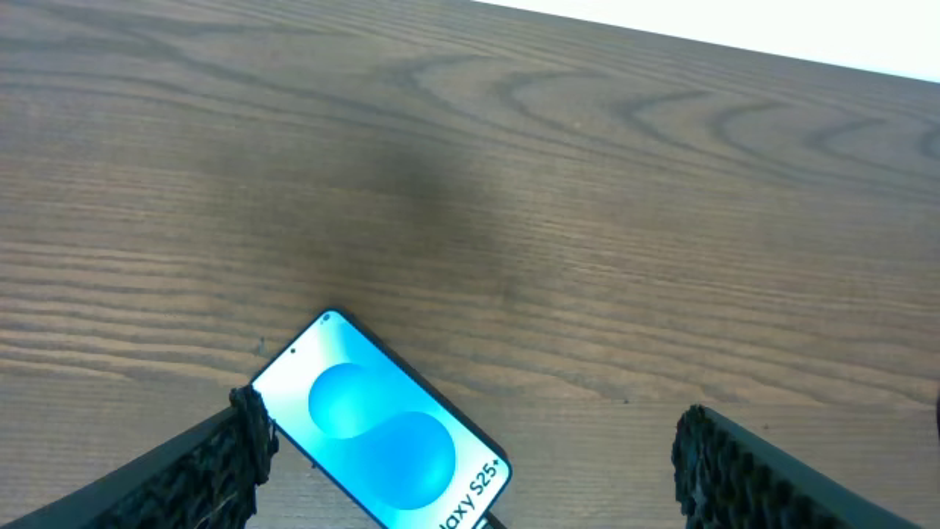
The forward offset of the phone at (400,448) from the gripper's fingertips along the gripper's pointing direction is 13.7 centimeters.
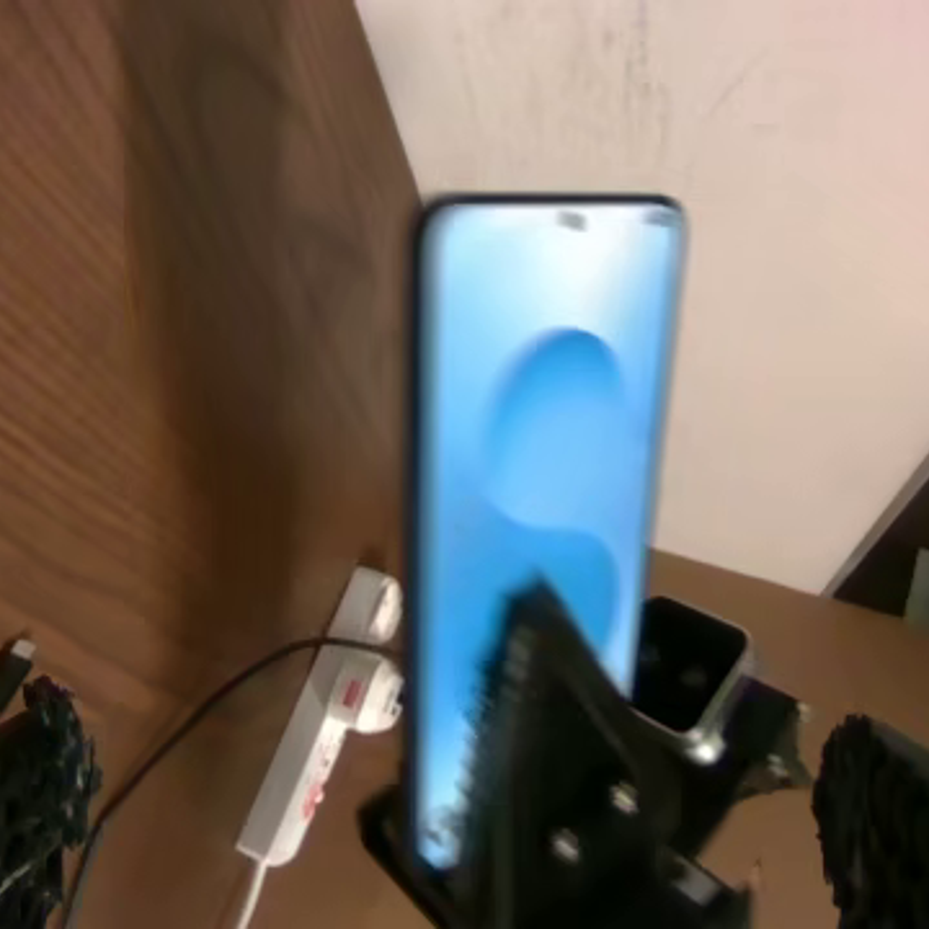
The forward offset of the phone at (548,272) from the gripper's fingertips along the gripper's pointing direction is 10.1 centimeters.
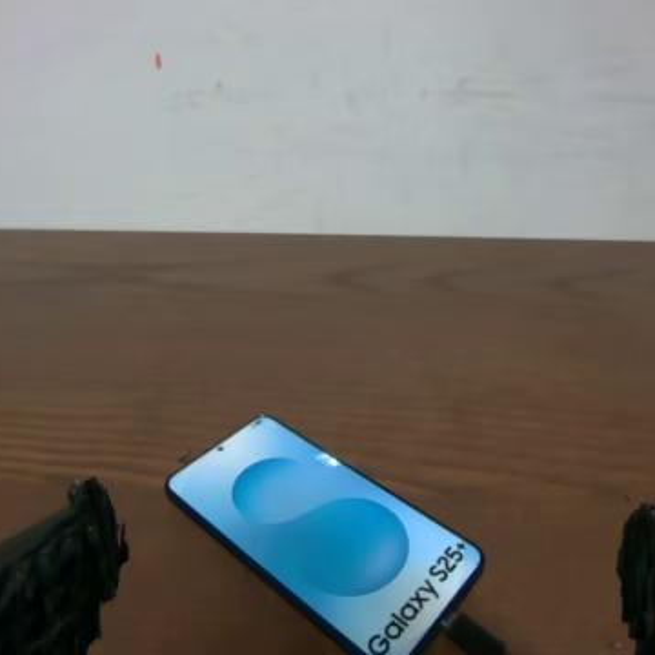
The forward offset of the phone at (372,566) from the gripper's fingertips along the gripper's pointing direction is 12.3 centimeters.
